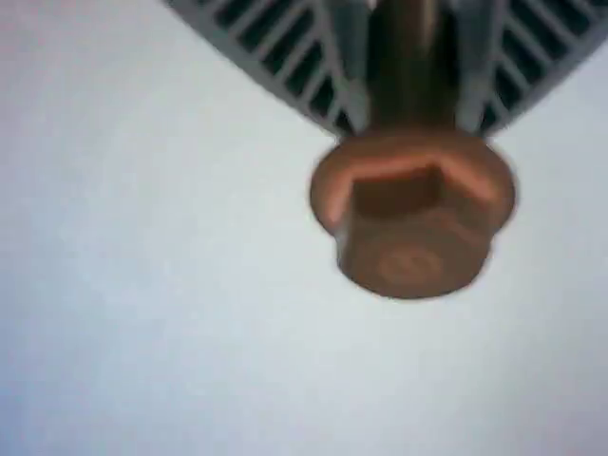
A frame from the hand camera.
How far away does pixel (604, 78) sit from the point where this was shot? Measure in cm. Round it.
15 centimeters
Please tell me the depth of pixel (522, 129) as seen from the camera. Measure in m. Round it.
0.16 meters
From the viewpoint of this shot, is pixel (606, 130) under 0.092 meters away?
No
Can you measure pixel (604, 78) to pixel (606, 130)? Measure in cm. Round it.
2 centimeters
